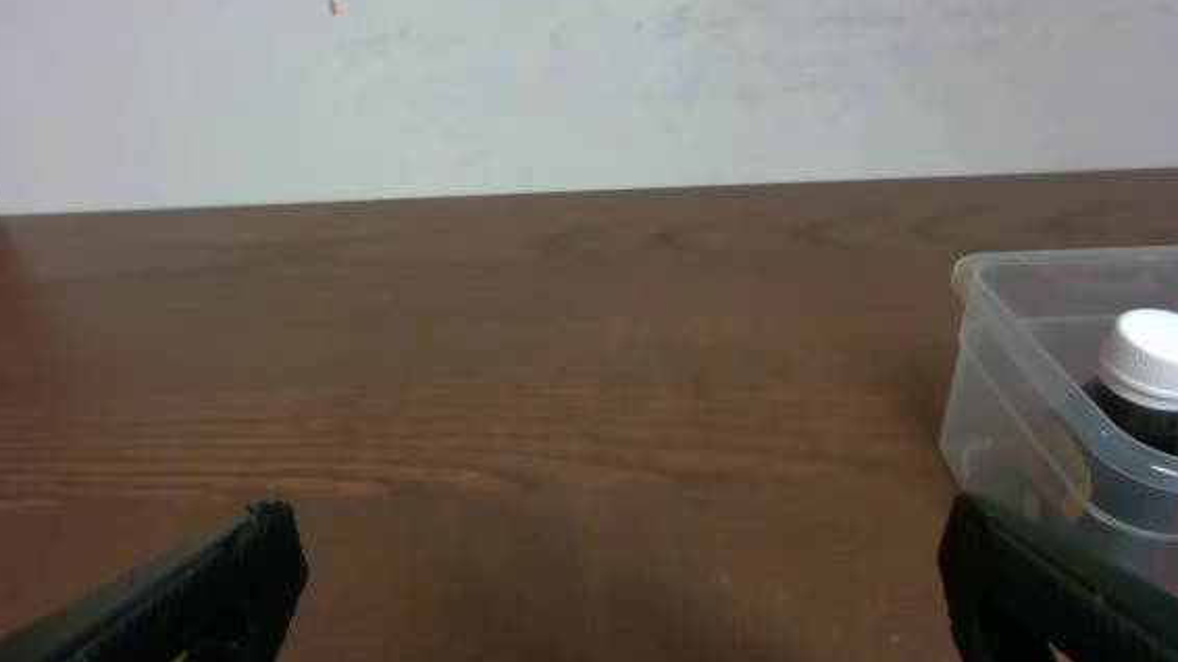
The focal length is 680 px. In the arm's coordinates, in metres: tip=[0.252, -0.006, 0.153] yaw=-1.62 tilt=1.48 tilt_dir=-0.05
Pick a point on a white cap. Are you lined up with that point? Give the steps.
White cap: at (1162, 357)
Where the gripper would land if lowered straight down: below the picture
Offset right in the picture ≈ 0.173 m
Offset up in the picture ≈ 0.104 m
Picture right, in the arm's axes = (cos(yaw), sin(yaw)) = (cos(-1.62), sin(-1.62)) = (-0.049, -0.999)
Picture up, in the arm's axes = (-sin(yaw), cos(yaw)) = (0.999, -0.049)
Move = offset right · picture right + offset up · picture up = 0.173 · (-0.049, -0.999) + 0.104 · (0.999, -0.049) = (0.095, -0.178) m
Target = tip + move = (0.252, -0.006) + (0.095, -0.178) = (0.347, -0.184) m
Length of the move = √(0.095² + (-0.178)²) = 0.202 m
Lined up (within 0.02 m)? 0.202 ≥ 0.02, so no
